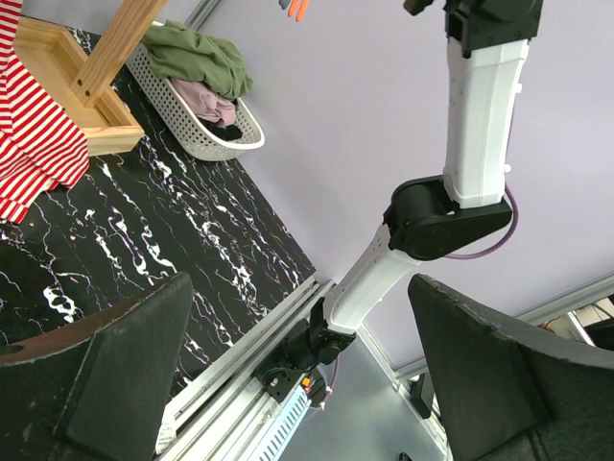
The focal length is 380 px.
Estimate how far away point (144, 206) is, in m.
0.633
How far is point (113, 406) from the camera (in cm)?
8.7
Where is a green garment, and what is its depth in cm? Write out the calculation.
Position in the image: (184, 53)
Endpoints: (191, 79), (205, 35)
Apparent span = sqrt((205 - 191)^2 + (79 - 35)^2) = 46 px
Physical span ≈ 9.0 cm
Distance = focal length * physical span / apparent span = 380 * 9.0 / 46 = 74.3 cm
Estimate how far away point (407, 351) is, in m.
0.943
